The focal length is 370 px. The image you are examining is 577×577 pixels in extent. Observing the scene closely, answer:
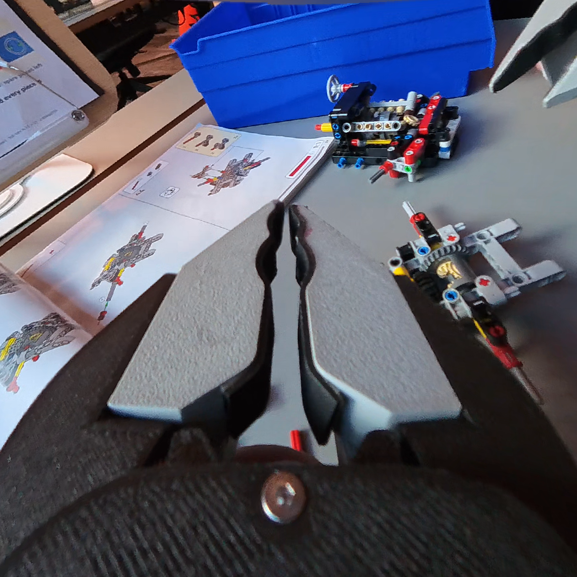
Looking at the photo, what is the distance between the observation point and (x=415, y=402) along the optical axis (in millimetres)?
69

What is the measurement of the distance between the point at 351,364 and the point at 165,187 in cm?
33.6

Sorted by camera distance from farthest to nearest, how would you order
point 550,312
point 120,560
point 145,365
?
1. point 550,312
2. point 145,365
3. point 120,560

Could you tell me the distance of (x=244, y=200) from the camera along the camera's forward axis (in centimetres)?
30.9

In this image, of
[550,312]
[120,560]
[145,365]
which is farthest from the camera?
[550,312]

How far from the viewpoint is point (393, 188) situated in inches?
10.78

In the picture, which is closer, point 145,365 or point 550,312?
point 145,365

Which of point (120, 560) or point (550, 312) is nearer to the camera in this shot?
point (120, 560)

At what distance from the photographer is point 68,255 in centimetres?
32.4

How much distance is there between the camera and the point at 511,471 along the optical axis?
0.06 meters

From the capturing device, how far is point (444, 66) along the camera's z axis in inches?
11.96

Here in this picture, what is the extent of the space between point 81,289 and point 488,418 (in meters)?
0.30

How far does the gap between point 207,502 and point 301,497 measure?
0.042ft

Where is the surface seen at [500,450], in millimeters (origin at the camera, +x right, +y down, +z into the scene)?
(34, 25, 63)

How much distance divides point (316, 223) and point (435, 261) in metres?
0.11

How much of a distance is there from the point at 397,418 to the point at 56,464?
55mm

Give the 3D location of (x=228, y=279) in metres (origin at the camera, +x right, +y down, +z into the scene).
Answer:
(-0.015, -0.003, 0.094)

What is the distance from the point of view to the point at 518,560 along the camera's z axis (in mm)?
49

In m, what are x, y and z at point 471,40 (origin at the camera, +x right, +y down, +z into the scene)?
(0.152, -0.209, 0.280)

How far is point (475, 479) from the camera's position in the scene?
60 millimetres

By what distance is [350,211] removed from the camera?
27.1cm

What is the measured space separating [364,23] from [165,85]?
42.9cm

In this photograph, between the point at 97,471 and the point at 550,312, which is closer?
the point at 97,471
